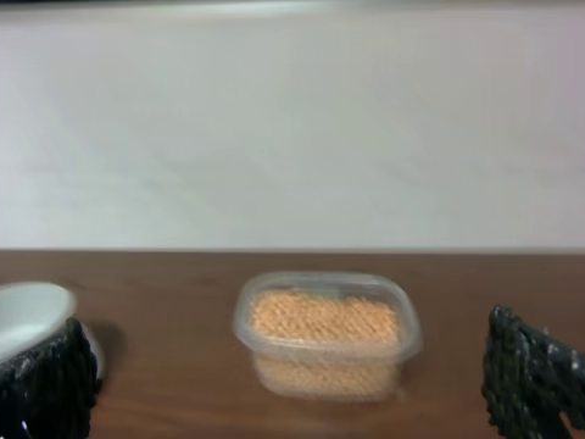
How far does the camera sit from the spot at pixel (x=167, y=98)? Report lengths in inches. Answer in JSON.
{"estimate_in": 22.7}
how far away is the spot at pixel (x=305, y=38) from the camera in this shot
Report lengths in inches. Answer in JSON.
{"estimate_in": 21.5}
The spot at pixel (x=200, y=409) and the spot at pixel (x=10, y=117): how much farther off is the second one? Report lengths in inches. Answer in JSON.
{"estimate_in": 9.4}
Work out how far the spot at pixel (x=154, y=235) is from the spot at pixel (x=262, y=342). Report lengths in inches. Answer in JSON.
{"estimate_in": 15.4}
If you measured straight from the spot at pixel (x=200, y=409) to the spot at pixel (x=10, y=117) with a ruler, what would you get? Report lengths in inches. Answer in JSON.
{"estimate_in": 21.1}
Figure out whether the spot at pixel (x=288, y=87) or the spot at pixel (x=262, y=342) is nearer the camera. Answer in JSON.
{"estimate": "spot at pixel (x=262, y=342)"}
